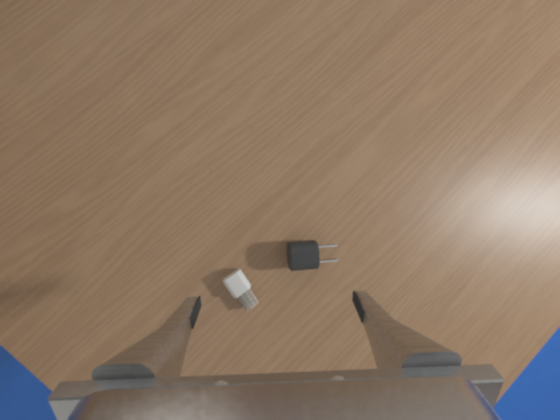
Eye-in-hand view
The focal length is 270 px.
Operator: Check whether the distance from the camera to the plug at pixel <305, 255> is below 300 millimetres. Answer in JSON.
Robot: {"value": true}
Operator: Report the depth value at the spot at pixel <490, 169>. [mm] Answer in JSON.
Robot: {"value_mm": 271}
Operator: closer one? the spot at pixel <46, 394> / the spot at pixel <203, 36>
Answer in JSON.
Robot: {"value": "spot at pixel <203, 36>"}
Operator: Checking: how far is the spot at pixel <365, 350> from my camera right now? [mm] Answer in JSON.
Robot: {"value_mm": 250}
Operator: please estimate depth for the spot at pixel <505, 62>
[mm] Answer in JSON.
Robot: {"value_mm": 275}
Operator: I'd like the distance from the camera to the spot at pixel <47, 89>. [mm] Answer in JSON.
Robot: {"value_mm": 217}
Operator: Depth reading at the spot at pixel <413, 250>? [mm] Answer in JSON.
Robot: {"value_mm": 258}
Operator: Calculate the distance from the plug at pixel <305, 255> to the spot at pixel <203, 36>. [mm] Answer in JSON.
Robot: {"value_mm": 205}
